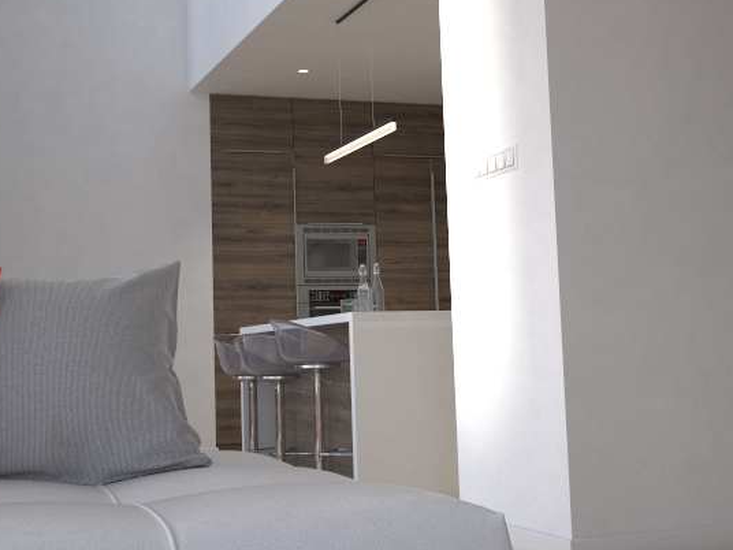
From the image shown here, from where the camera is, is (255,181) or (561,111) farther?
(255,181)

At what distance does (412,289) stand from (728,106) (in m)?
4.90

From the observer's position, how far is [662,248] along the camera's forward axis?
3.79 m

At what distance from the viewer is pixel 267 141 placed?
8.40 m

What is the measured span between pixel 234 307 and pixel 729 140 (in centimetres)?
482

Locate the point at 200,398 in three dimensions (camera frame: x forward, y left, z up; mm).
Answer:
(8094, 1109, -823)

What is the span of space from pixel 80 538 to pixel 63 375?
0.67 metres

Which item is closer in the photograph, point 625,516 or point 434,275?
point 625,516

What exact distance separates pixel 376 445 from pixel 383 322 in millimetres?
532

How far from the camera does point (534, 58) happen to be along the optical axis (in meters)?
3.77

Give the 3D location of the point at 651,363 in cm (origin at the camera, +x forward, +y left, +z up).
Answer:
(374, -87, -27)

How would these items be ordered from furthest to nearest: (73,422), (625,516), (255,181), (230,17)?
1. (255,181)
2. (230,17)
3. (625,516)
4. (73,422)

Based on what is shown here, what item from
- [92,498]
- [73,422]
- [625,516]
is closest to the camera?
[92,498]

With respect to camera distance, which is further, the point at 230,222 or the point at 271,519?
the point at 230,222

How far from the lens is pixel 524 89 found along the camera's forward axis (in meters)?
3.83

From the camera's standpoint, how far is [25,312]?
2.29 m

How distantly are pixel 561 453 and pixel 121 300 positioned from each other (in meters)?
1.72

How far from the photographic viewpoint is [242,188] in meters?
8.31

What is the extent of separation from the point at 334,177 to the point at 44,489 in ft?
21.6

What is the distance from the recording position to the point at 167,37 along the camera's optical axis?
820 cm

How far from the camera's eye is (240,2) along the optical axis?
22.9ft

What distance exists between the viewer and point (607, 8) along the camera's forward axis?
379 centimetres

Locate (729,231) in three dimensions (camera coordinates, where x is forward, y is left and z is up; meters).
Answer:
(3.89, -1.15, 0.14)
